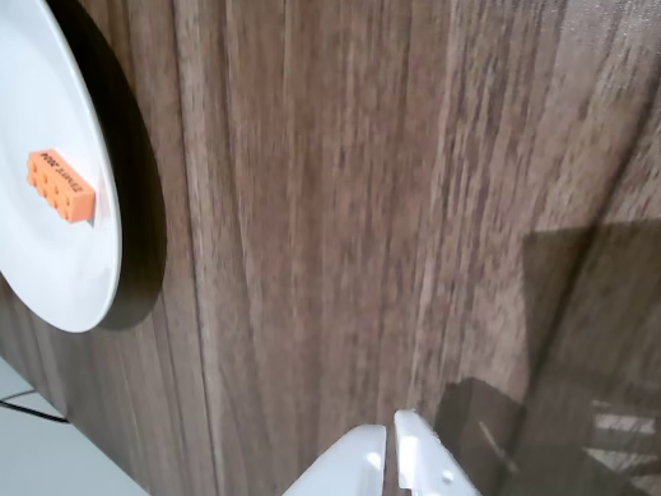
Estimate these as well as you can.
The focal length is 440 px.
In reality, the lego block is 20 millimeters wide.
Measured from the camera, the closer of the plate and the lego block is the lego block.
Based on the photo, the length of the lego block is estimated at 42 millimeters.
